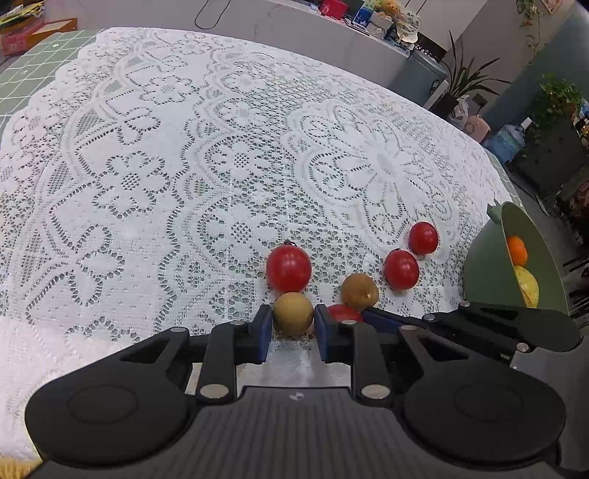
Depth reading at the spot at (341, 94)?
About 14.9 inches.

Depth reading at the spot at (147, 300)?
About 5.9 inches.

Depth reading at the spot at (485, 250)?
About 8.9 inches.

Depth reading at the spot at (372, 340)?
About 3.5 inches.

